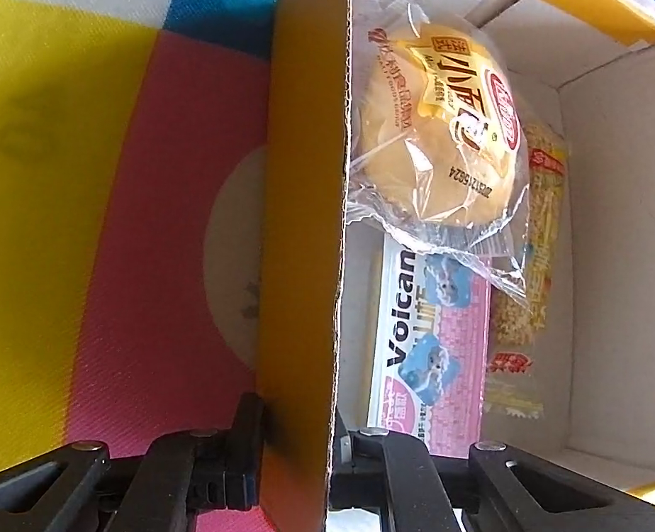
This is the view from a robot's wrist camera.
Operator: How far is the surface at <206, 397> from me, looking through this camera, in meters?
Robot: around 0.162 meters
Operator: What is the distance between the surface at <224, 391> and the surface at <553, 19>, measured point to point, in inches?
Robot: around 7.1 inches
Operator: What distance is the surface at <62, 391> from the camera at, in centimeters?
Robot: around 14.4 centimeters
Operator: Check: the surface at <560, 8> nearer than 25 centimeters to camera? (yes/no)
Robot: yes
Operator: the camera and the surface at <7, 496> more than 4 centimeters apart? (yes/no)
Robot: yes
